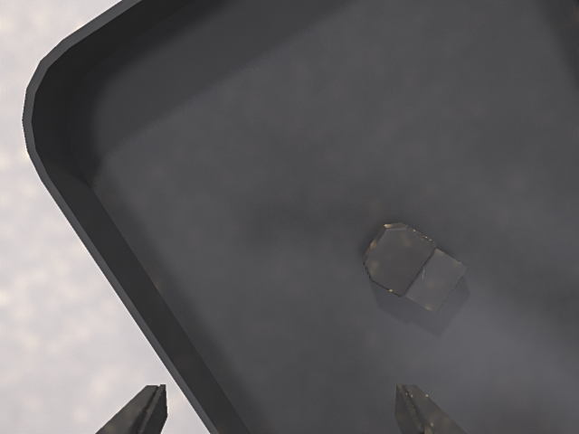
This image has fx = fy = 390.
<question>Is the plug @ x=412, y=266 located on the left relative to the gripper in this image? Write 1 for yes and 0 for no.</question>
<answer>0</answer>
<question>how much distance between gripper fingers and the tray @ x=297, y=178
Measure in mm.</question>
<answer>90 mm</answer>
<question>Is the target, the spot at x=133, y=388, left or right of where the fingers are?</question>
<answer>Left</answer>
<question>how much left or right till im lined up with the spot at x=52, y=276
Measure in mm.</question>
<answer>Left: 107 mm</answer>
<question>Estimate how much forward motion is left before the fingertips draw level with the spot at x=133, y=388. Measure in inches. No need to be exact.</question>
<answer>3 in</answer>
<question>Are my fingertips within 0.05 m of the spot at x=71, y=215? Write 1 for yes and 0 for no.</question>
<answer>0</answer>
